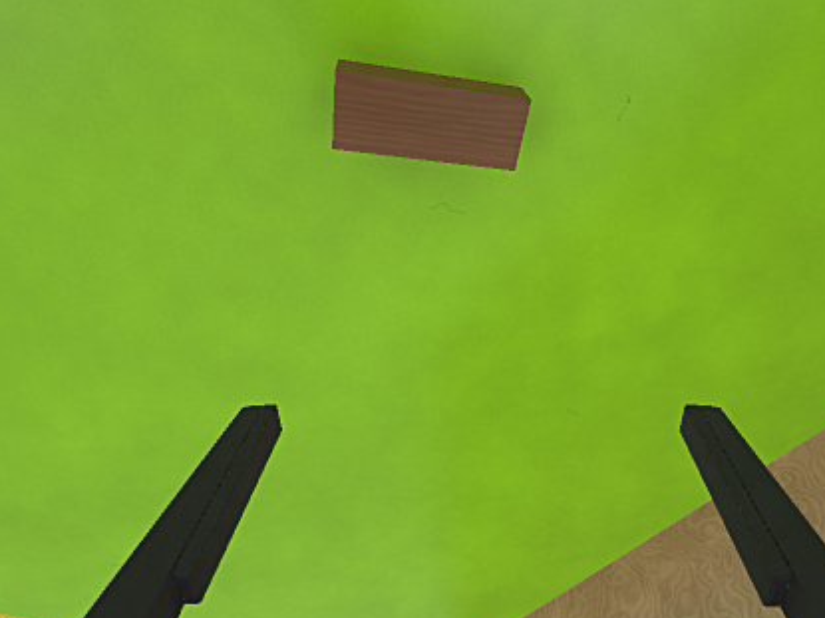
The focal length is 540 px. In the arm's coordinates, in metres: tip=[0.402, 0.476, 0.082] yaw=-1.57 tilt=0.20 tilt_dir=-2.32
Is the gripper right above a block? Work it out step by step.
Block: pixel (428, 116)
Going straight down, the gripper lands at: (431, 172)
Offset right in the picture ~ -0.001 m
Offset up in the picture ~ 0.024 m
Picture right, in the arm's axes = (cos(yaw), sin(yaw)) = (cos(-1.57), sin(-1.57)) = (0.001, -1.000)
Picture up, in the arm's axes = (-sin(yaw), cos(yaw)) = (1.000, 0.001)
Move = offset right * picture right + offset up * picture up = -0.001 * (0.001, -1.000) + 0.024 * (1.000, 0.001) = (0.024, 0.001) m
New position = tip + move = (0.402, 0.476) + (0.024, 0.001) = (0.426, 0.477) m
Length of the move = sqrt(0.024**2 + 0.001**2) = 0.024 m
Lined up (within 0.02 m)? 0.024 >= 0.02, so no
